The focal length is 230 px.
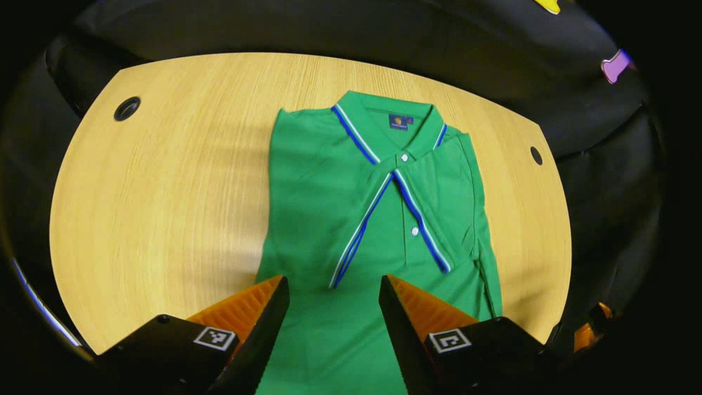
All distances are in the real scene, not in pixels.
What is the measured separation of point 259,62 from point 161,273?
1.201ft

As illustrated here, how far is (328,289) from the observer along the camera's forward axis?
0.695 ft

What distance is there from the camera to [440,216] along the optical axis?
269 mm

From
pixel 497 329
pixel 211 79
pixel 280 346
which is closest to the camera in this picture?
pixel 497 329

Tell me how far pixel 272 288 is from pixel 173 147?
236 millimetres

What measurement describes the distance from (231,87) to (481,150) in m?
0.420

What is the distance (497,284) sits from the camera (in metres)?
0.260

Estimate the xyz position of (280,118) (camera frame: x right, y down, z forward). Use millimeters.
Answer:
(-88, -113, 258)

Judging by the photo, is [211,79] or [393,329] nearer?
[393,329]

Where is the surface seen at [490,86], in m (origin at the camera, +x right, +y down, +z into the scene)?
(0.296, -0.260, 0.349)

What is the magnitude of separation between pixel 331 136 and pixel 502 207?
0.301m

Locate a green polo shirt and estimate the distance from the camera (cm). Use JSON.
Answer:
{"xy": [371, 230], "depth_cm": 24.5}

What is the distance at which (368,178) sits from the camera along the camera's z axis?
0.857 ft

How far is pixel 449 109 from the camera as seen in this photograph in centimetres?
34.8

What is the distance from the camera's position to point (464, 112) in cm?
35.8

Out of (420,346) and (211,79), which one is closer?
(420,346)

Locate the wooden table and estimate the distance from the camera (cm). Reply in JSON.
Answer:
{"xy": [173, 202], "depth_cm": 19.5}

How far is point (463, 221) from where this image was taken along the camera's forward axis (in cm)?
28.0

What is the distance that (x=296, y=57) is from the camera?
0.299m
